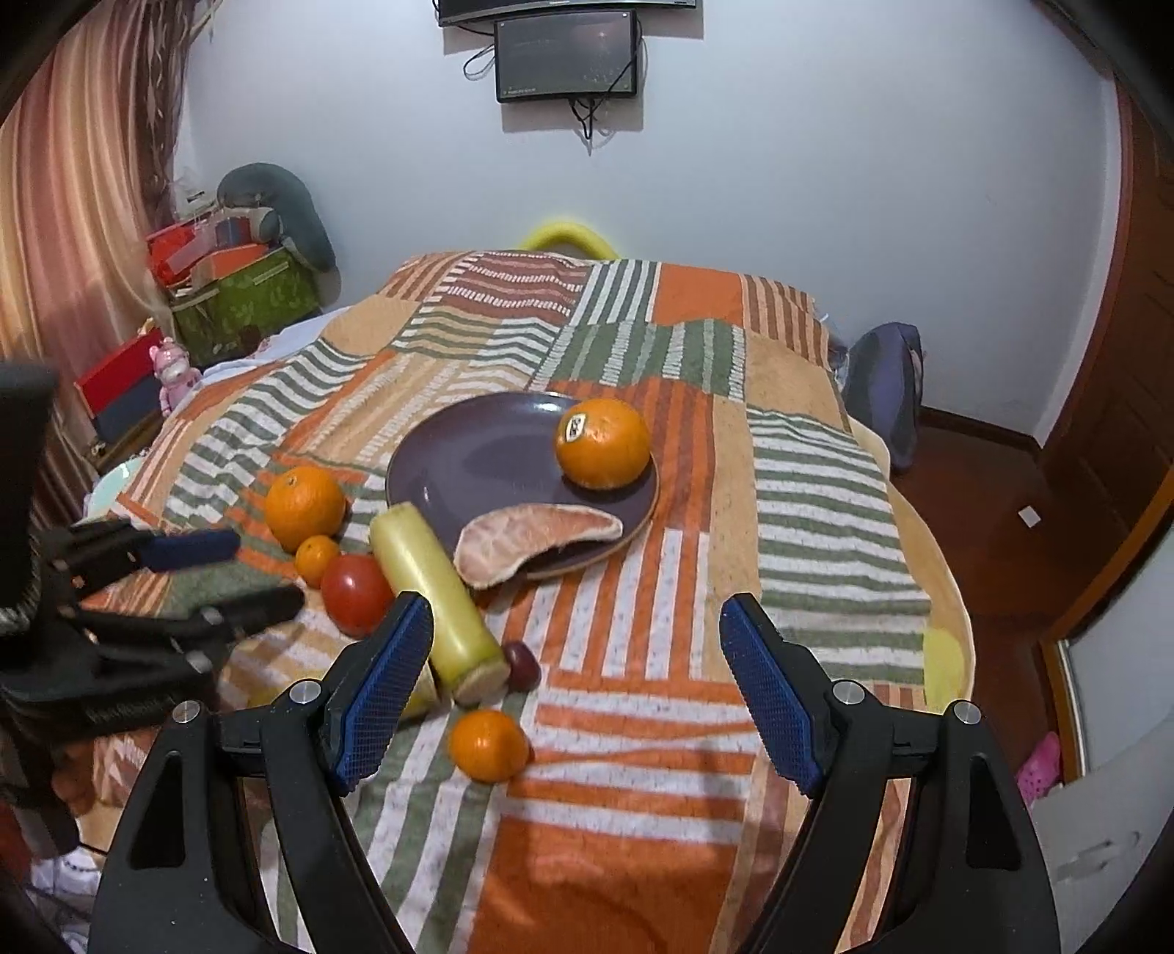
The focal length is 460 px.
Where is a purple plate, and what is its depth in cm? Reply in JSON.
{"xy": [478, 463], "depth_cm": 34.8}
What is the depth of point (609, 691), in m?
0.225
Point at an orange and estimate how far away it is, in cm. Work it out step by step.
Pixel: (604, 442)
Edges: (554, 448), (650, 441)
Span in pixels = √((650 - 554)² + (448 - 441)²) = 96 px
Real span ≈ 6.6 cm
Depth = focal length · real span / span in pixels = 460 · 6.6 / 96 = 31.6 cm
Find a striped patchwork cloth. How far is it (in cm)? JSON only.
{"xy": [822, 514], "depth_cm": 30.3}
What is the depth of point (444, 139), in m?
1.072
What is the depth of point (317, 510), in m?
0.274
